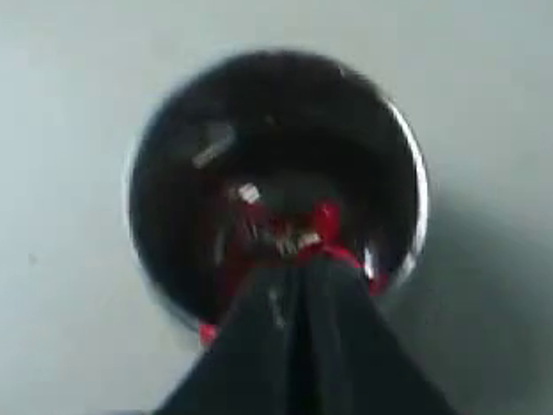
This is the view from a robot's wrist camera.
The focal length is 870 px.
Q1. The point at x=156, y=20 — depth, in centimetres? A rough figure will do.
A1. 28 centimetres.

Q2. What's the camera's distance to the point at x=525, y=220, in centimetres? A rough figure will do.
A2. 26 centimetres.

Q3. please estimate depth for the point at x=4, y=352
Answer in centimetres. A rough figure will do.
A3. 26 centimetres.

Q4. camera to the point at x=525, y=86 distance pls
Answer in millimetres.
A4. 268 millimetres.

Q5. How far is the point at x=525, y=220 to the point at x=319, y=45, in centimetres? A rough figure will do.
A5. 8 centimetres.

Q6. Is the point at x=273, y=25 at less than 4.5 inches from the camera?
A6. No.

